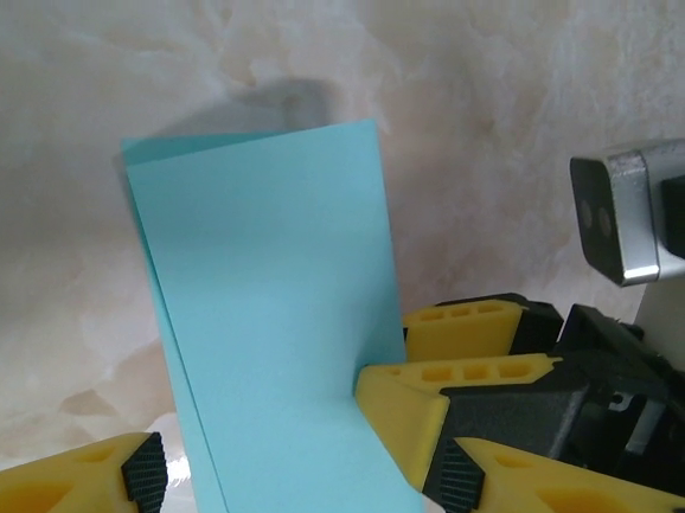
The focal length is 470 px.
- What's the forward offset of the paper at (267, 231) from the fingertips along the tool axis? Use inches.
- 3.2 in
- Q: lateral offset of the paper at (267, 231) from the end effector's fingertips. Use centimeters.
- left 1.3 cm
